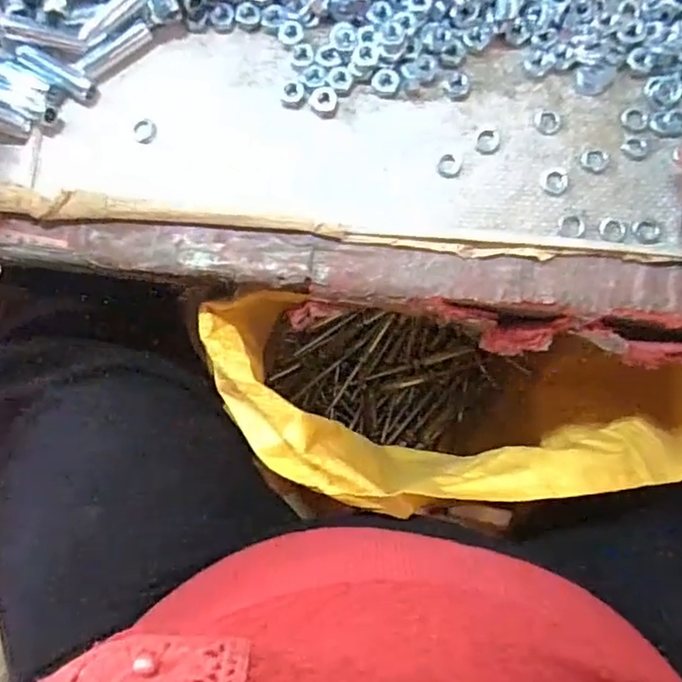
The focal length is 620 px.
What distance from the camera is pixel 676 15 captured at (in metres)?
0.319

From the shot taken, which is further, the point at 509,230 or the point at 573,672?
the point at 509,230

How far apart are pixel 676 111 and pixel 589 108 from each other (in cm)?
4.3

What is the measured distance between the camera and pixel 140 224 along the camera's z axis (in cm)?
33.2

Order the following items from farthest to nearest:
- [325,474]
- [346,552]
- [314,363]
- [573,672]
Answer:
[314,363]
[325,474]
[346,552]
[573,672]

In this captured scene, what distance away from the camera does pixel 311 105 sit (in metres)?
0.333

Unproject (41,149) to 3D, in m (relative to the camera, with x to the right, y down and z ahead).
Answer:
(-0.164, -0.105, 0.334)

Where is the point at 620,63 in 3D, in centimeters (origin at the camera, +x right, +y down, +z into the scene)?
(14.6, -14.5, 32.5)

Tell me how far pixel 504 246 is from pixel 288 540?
19.6cm

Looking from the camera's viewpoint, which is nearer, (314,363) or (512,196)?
(512,196)

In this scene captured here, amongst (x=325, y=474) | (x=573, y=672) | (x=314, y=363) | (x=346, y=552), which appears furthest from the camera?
(x=314, y=363)

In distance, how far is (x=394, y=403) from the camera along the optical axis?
0.656 metres

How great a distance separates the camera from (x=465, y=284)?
326 millimetres

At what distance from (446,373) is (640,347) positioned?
0.324 metres

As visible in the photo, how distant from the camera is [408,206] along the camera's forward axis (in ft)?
1.074

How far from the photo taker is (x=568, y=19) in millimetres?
324

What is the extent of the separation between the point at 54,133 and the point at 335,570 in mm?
275

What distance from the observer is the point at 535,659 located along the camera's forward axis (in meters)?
0.265

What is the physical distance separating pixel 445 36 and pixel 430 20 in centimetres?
1.2

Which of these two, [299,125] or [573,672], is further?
[299,125]

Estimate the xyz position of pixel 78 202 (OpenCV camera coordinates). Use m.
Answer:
(-0.138, -0.073, 0.324)

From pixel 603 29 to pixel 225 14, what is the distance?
0.202 metres

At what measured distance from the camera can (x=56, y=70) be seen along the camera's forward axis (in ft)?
1.072
